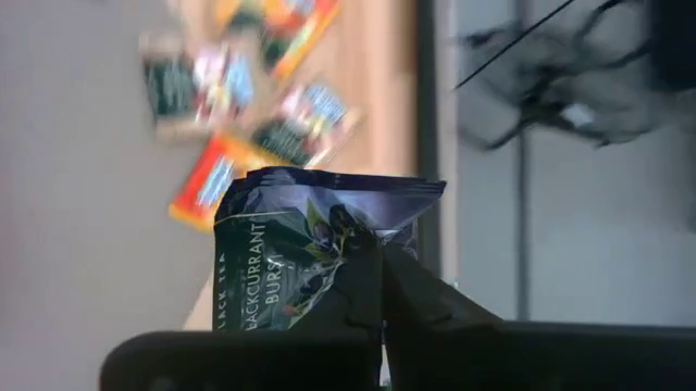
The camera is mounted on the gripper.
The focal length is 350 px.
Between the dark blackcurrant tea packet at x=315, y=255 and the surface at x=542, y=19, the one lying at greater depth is the surface at x=542, y=19.
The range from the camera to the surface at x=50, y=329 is 21 centimeters.
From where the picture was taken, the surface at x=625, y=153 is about 170 centimeters away.
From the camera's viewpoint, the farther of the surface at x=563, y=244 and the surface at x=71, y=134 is the surface at x=563, y=244.
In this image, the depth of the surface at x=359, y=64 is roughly 28 centimeters.
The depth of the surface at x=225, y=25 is 24 centimeters.
